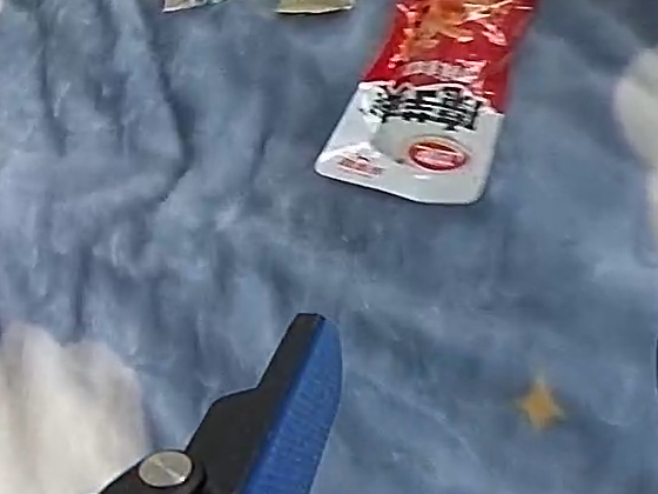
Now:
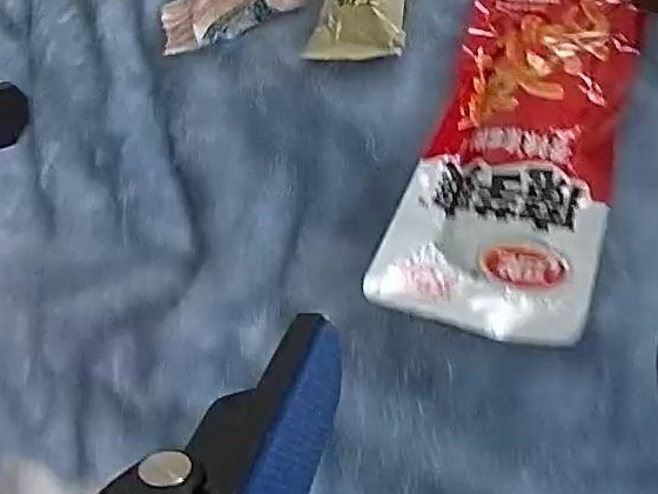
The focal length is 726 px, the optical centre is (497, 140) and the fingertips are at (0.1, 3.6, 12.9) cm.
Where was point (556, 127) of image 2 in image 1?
[465, 60]
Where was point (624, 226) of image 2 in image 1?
[513, 127]
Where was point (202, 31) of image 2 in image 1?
out of view
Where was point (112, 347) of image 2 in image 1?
[110, 233]
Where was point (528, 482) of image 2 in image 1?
[436, 312]
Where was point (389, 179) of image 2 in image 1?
[337, 96]
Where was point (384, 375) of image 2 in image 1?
[329, 238]
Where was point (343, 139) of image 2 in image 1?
[304, 70]
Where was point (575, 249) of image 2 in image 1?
[475, 143]
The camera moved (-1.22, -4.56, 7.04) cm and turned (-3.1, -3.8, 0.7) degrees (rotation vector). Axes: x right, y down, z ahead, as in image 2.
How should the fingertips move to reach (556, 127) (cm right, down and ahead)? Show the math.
Match in image 1: (465, 60)
Lens distortion: small
Corrected for the turn = (465, 60) rotated by (3.1, 3.8, -0.7) degrees = (512, 20)
Parallax in y = 20 - 127 = -107 px
Pixels from centre = 20 - 140 = -120 px
Depth = (focal length * move down - pixels from centre * move ahead) / parallax = (726 * (-4.56) - (-120) * 7.04) / (-107) = (-3310.56 - (-844.8)) / (-107) = -2465.76 / (-107) = 23.0 cm
Right of the camera = (x - centre x) * depth / focal length = (556 - 497) * 23.0 / 726 = 1.9 cm
Down from the camera = (y - centre y) * depth / focal length = (127 - 140) * 23.0 / 726 = -0.4 cm
Offset = (right, down, depth) - fingertips = (1.9, -0.4, 23.0) - (0.1, 3.6, 12.9) = (1.8, -4.0, 10.1) cm
Between the fingers? no
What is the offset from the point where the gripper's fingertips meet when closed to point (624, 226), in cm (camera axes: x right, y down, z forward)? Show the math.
Match in image 1: (513, 127)
Lens distortion: small
Corrected for the turn = (513, 127) rotated by (3.1, 3.8, -0.7) degrees = (561, 87)
Parallax in y = 87 - 226 = -139 px
Pixels from centre = 87 - 140 = -53 px
Depth = (focal length * move down - pixels from centre * move ahead) / parallax = (726 * (-4.56) - (-53) * 7.04) / (-139) = (-3310.56 - (-373.12)) / (-139) = -2937.44 / (-139) = 21.1 cm
Right of the camera = (x - centre x) * depth / focal length = (624 - 497) * 21.1 / 726 = 3.7 cm
Down from the camera = (y - centre y) * depth / focal length = (226 - 140) * 21.1 / 726 = 2.5 cm
Offset = (right, down, depth) - fingertips = (3.7, 2.5, 21.1) - (0.1, 3.6, 12.9) = (3.6, -1.1, 8.2) cm
Between the fingers? no
